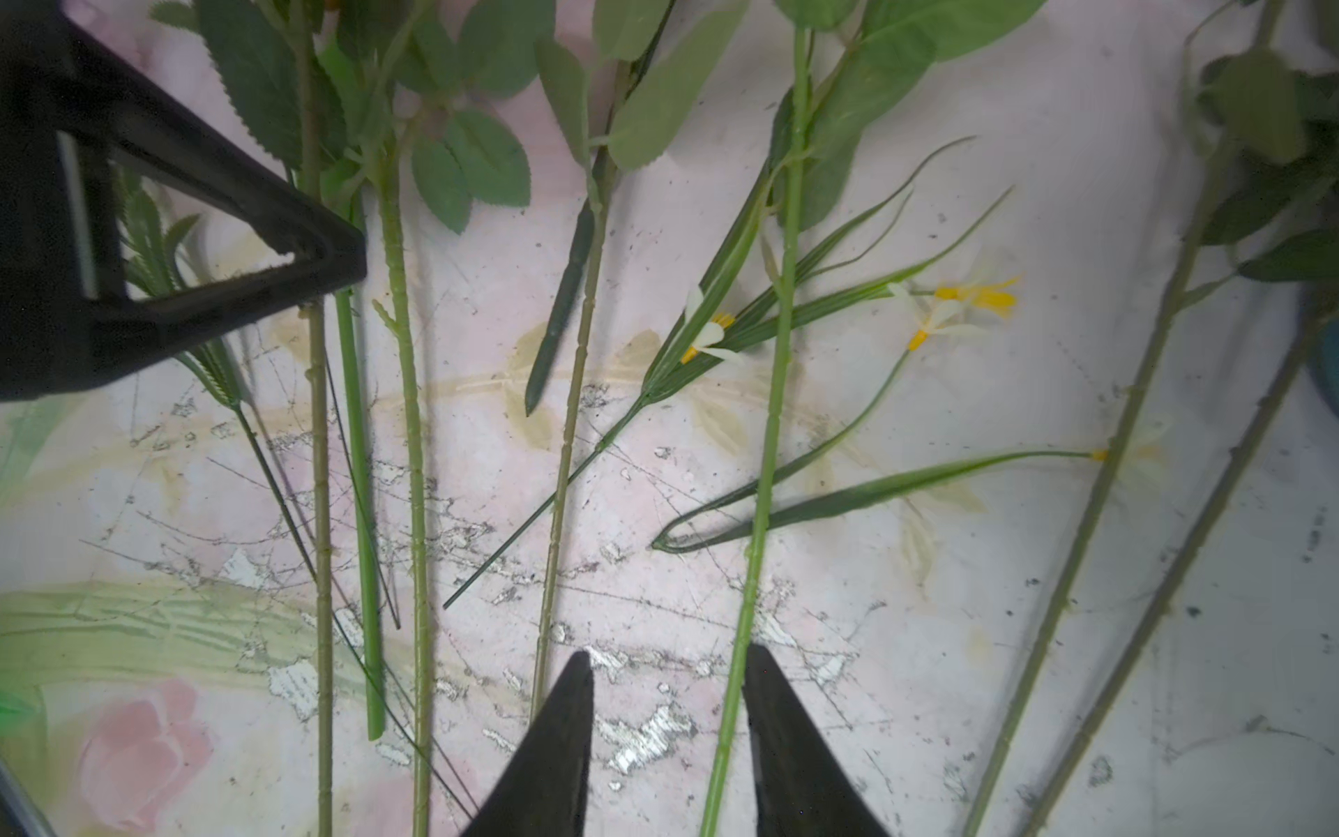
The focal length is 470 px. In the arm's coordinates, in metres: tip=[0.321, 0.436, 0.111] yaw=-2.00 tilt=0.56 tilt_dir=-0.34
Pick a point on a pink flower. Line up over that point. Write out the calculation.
Pink flower: pixel (146, 748)
Spot straight below the gripper: (678, 571)
Error right in the image: about -0.230 m
Error up in the image: about -0.077 m
Image right, in the arm's axes = (cos(yaw), sin(yaw)) = (cos(-2.00), sin(-2.00)) = (-0.416, -0.909)
Image up, in the arm's axes = (-sin(yaw), cos(yaw)) = (0.909, -0.416)
Move = error right * image right + error up * image up = -0.230 * (-0.416, -0.909) + (-0.077) * (0.909, -0.416) = (0.026, 0.241) m
Target = tip + move = (0.321, 0.436) + (0.026, 0.241) = (0.347, 0.677) m
Distance to move = sqrt(0.026^2 + 0.241^2) = 0.242 m
Lined up already (within 0.02 m)? 0.242 >= 0.02, so no
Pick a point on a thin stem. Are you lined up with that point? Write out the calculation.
Thin stem: pixel (802, 42)
Spot straight below the gripper: (678, 571)
Error right in the image: about 0.043 m
Error up in the image: about 0.176 m
Image right, in the arm's axes = (cos(yaw), sin(yaw)) = (cos(-2.00), sin(-2.00)) = (-0.416, -0.909)
Image up, in the arm's axes = (-sin(yaw), cos(yaw)) = (0.909, -0.416)
Move = error right * image right + error up * image up = 0.043 * (-0.416, -0.909) + 0.176 * (0.909, -0.416) = (0.142, -0.112) m
Target = tip + move = (0.321, 0.436) + (0.142, -0.112) = (0.463, 0.324) m
Distance to move = sqrt(0.142^2 + (-0.112)^2) = 0.181 m
Lined up (within 0.02 m)? 0.181 >= 0.02, so no
